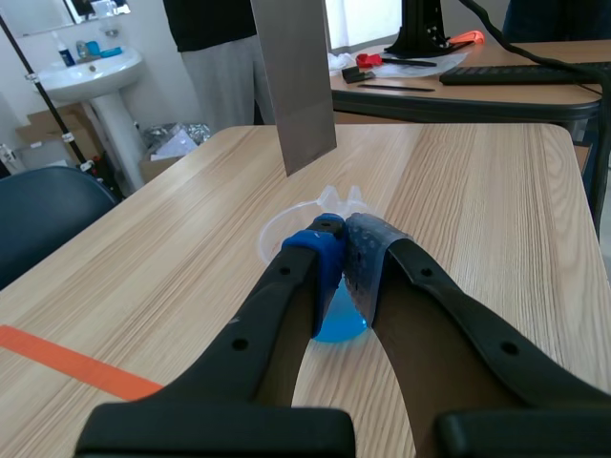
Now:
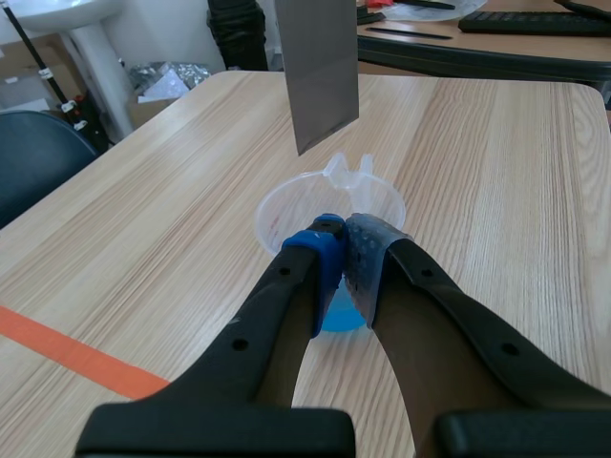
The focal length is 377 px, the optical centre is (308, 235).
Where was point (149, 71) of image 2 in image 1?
[161, 131]
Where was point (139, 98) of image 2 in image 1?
[152, 156]
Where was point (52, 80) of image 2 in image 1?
[73, 143]
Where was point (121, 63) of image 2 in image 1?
[136, 126]
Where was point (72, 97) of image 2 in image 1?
[90, 158]
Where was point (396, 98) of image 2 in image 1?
[386, 143]
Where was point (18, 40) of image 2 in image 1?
[45, 110]
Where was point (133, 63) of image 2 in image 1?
[146, 125]
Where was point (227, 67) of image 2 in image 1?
[234, 124]
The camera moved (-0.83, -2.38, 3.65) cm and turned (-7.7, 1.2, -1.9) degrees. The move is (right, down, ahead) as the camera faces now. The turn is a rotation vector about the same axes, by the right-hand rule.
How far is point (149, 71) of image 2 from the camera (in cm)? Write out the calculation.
Match in image 1: (161, 131)
Lens distortion: small
Without the rotation = (161, 131) rotated by (7.7, -1.2, 1.9) degrees = (149, 67)
Shift in y = 67 - 71 = -4 px, too small to triangulate
Depth by eye: about 209.2 cm
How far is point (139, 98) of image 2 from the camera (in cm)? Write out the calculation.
Match in image 1: (152, 156)
Lens distortion: small
Without the rotation = (152, 156) rotated by (7.7, -1.2, 1.9) degrees = (140, 95)
Shift in y = 95 - 98 = -3 px, too small to triangulate
Depth by eye: about 201.1 cm
